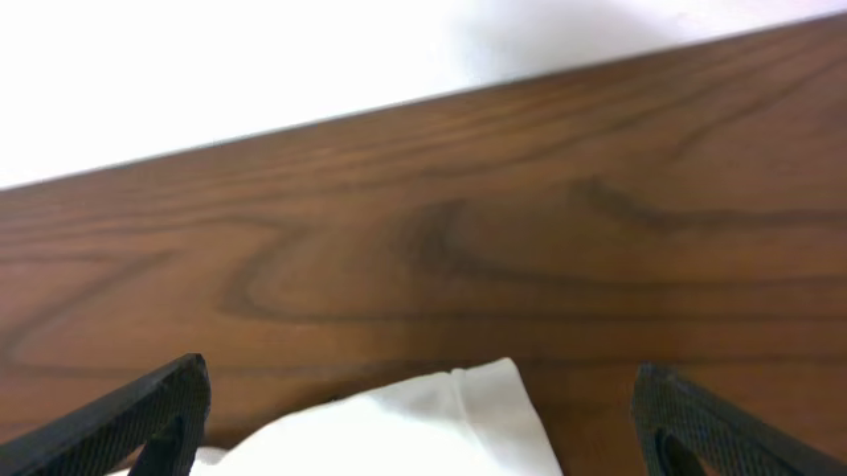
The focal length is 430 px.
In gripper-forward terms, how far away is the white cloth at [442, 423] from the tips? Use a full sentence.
The forward distance from the fingertips along the tool axis to the white cloth at [442, 423] is 3.8 cm.
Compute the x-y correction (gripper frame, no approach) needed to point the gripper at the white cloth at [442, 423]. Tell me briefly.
You'd move 0.8 cm to the right and 5.1 cm down.
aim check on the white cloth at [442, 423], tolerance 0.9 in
no
